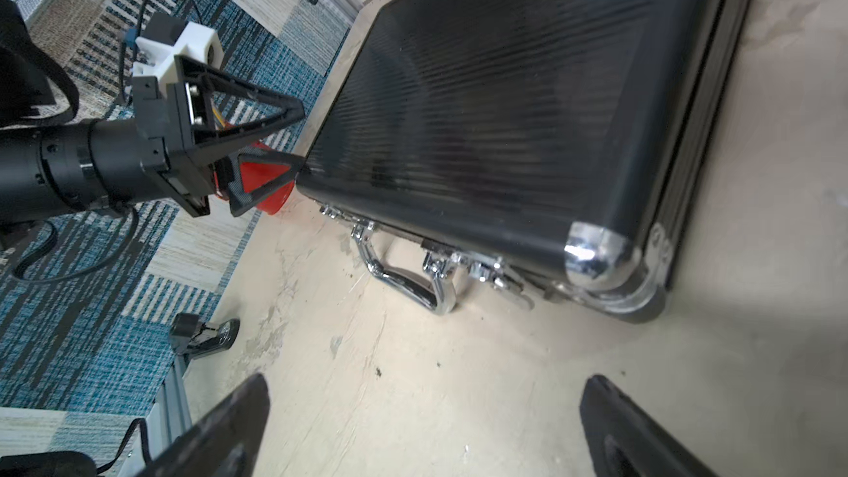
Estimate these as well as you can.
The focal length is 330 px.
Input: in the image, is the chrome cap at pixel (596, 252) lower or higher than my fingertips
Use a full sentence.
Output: The chrome cap at pixel (596, 252) is higher in the image.
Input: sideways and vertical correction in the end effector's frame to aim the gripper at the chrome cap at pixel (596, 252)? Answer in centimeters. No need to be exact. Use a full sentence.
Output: To center the chrome cap at pixel (596, 252) on the tool axis, the gripper moves 5 centimetres right and 4 centimetres up.
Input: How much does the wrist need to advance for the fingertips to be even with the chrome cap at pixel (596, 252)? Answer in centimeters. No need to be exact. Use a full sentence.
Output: The axial distance from the jaws to the chrome cap at pixel (596, 252) is 2 centimetres.
